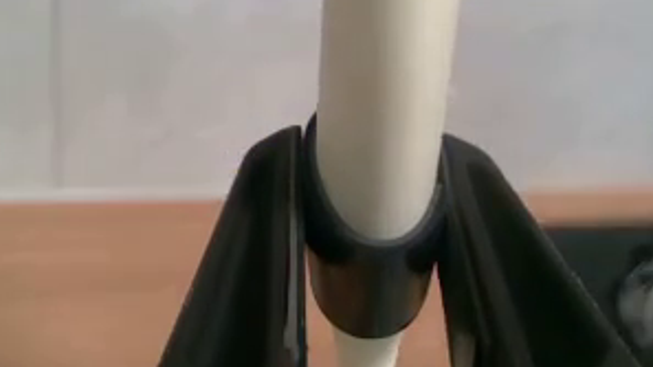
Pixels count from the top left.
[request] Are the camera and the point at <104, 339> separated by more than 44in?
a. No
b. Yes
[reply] a. No
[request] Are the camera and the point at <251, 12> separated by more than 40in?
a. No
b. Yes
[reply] a. No
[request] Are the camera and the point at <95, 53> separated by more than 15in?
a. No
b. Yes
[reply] b. Yes
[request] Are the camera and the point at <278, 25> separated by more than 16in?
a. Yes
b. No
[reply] a. Yes
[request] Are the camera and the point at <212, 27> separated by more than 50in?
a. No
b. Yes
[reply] a. No
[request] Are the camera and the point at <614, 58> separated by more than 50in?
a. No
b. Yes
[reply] a. No
